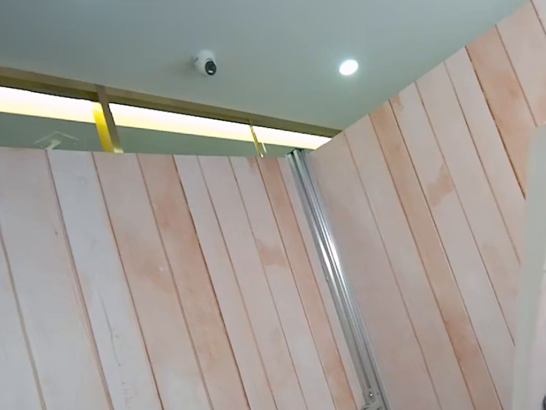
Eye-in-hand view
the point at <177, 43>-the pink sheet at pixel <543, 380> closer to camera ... the pink sheet at pixel <543, 380>
